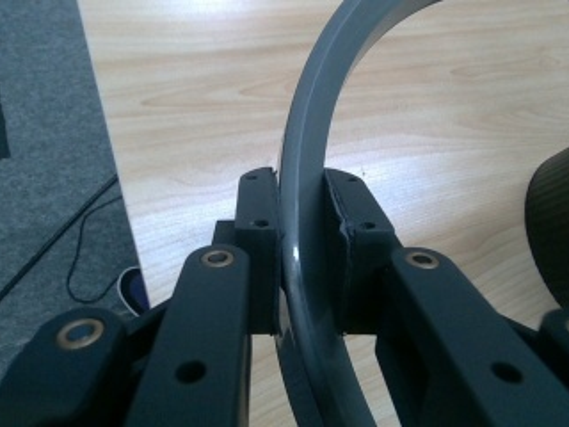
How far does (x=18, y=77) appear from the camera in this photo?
2.885 feet

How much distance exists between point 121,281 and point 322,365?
77.3 centimetres

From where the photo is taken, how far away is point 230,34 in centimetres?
31.9

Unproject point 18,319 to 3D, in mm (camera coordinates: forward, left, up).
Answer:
(734, 521, -208)

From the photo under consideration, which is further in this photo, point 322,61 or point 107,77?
point 107,77

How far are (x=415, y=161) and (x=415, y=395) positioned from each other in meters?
0.286

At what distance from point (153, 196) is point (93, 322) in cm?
20.7

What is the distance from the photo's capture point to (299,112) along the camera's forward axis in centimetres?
10.7

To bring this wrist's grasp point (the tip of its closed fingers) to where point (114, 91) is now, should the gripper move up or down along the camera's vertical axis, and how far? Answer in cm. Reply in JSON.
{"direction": "up", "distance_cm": 9.5}

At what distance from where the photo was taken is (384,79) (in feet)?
1.156

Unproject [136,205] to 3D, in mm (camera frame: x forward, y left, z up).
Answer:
(253, 99, 5)

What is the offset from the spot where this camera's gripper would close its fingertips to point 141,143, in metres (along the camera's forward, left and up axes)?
(0.155, 0.108, 0.056)

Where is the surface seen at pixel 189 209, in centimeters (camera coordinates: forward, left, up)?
(26.3, 6.5, 0.3)

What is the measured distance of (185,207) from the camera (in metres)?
0.262

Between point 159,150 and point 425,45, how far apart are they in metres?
0.282

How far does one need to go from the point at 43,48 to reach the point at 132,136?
0.883 meters

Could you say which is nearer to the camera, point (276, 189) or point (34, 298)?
point (276, 189)

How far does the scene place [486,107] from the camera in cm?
37.8

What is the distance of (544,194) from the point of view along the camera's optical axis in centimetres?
33.5

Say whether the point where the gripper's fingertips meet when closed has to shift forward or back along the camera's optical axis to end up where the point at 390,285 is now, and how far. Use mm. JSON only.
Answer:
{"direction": "back", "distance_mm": 35}

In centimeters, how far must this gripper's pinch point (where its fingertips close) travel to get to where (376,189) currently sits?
21.1

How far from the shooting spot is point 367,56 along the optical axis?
1.167 feet

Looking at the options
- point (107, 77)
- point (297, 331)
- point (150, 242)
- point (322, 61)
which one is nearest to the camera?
point (297, 331)

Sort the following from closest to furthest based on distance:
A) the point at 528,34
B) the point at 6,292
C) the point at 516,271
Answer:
the point at 516,271
the point at 528,34
the point at 6,292

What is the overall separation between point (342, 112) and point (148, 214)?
179mm

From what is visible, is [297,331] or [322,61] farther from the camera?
[322,61]

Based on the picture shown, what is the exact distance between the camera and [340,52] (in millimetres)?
118
